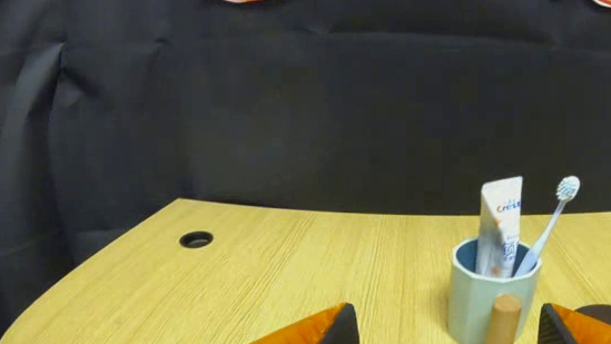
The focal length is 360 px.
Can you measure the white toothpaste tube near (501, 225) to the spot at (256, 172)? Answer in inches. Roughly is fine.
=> ~19 inches.
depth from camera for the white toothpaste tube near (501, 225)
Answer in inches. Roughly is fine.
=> ~10 inches.
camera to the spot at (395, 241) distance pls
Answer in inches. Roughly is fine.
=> ~20 inches.
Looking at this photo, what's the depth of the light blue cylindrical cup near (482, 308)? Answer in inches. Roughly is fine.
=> ~10 inches.
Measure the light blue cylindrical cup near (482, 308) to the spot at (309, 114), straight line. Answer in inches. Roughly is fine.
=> ~17 inches.
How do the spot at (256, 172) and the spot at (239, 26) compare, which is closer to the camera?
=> The spot at (239, 26).
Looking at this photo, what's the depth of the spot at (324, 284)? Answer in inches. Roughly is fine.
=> ~17 inches.
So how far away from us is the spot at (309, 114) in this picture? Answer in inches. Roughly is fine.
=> ~23 inches.
